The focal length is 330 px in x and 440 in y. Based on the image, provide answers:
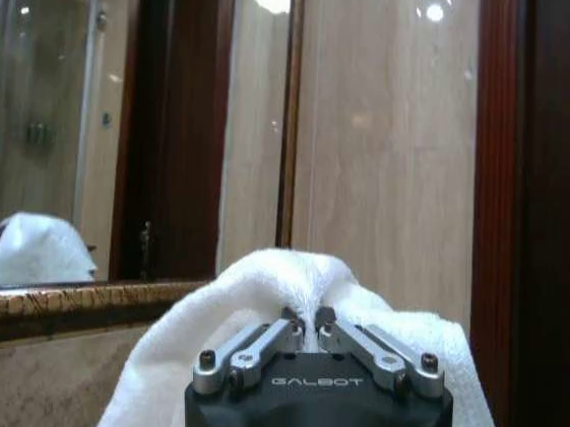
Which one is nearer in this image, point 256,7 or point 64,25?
point 256,7

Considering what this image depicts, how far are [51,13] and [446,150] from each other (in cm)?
226.0

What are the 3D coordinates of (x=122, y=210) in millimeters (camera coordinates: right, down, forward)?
(-722, -11, 1489)

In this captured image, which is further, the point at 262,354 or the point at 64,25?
the point at 64,25

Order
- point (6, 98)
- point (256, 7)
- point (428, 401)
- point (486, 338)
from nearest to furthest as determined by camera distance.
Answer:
point (428, 401), point (486, 338), point (256, 7), point (6, 98)

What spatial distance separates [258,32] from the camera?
100.9cm

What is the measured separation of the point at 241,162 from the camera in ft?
3.307

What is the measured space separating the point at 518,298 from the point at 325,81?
1.825ft

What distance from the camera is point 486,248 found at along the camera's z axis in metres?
0.577

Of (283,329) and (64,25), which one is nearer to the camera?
(283,329)

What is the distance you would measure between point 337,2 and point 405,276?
0.553m

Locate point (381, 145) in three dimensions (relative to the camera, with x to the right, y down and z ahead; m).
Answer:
(0.220, -0.116, 0.748)

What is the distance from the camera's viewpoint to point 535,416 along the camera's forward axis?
604 millimetres

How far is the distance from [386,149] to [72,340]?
0.632m

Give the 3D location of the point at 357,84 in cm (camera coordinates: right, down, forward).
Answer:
(17.6, -23.5, 80.1)

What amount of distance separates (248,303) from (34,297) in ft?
1.135

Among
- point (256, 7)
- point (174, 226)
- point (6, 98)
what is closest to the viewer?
point (256, 7)

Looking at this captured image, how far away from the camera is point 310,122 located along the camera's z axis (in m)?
0.862

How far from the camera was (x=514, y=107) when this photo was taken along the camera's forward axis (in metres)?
0.569

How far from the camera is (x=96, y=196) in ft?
5.524

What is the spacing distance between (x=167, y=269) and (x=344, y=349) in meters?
1.356

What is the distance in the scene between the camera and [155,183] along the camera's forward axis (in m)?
1.507

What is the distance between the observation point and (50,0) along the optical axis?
6.331 feet
